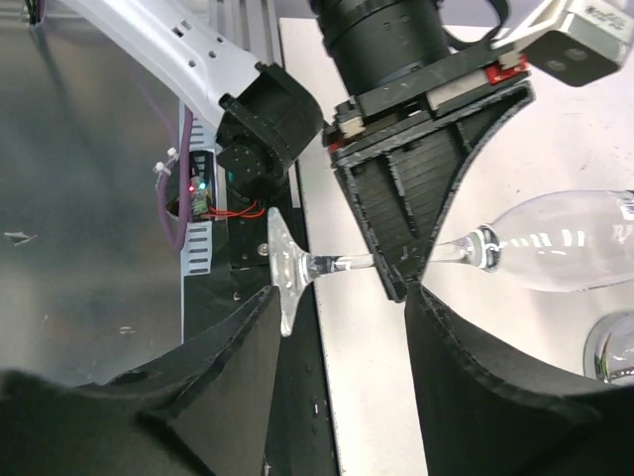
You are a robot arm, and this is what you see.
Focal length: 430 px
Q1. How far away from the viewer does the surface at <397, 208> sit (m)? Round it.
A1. Roughly 0.21 m from the viewpoint.

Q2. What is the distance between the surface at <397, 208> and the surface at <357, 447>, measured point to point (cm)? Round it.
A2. Somewhere around 27 cm.

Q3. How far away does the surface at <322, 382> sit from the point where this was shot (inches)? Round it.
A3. The camera is 16 in from the surface at <322, 382>.

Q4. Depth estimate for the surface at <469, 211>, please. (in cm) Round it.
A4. Looks like 51 cm.

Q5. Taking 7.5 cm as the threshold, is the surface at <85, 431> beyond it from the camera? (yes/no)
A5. no

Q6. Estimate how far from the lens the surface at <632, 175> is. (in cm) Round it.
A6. 56 cm, roughly.

